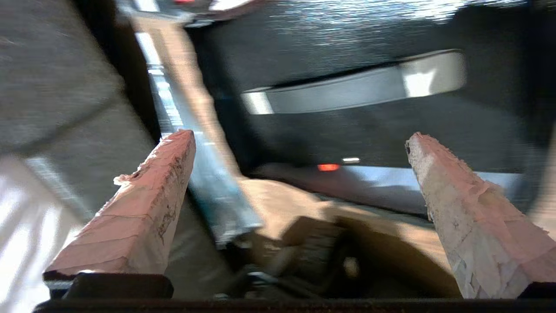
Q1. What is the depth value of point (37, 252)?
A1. 53.4 cm

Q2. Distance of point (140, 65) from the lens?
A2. 64.4 cm

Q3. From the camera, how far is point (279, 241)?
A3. 74.3 cm

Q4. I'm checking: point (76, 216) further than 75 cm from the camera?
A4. no

